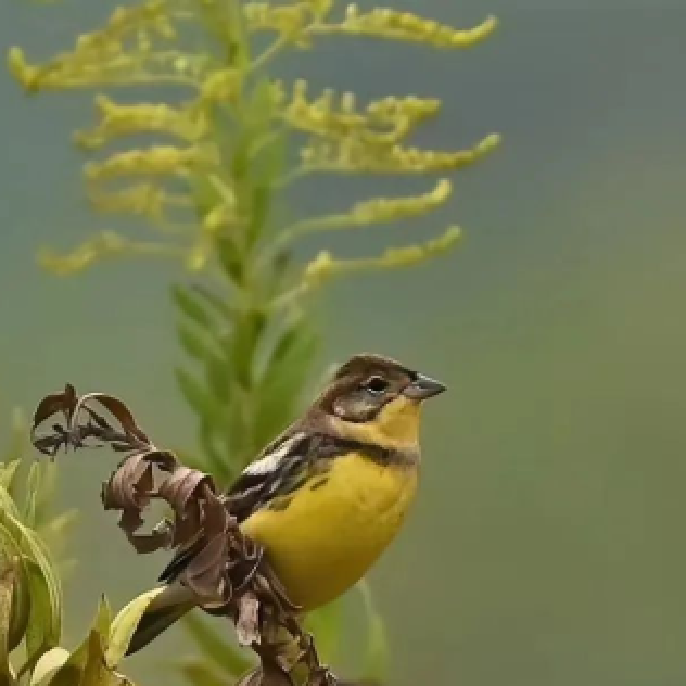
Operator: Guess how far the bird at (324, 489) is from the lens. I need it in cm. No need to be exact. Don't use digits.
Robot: Eighty-one centimetres
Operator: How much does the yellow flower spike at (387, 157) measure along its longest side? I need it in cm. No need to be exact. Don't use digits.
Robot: Seven centimetres
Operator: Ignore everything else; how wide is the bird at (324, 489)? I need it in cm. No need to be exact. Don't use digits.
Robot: Five centimetres
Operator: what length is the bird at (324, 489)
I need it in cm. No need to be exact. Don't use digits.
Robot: Fourteen centimetres
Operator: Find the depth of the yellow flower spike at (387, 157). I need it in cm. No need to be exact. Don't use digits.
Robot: Eighty-nine centimetres
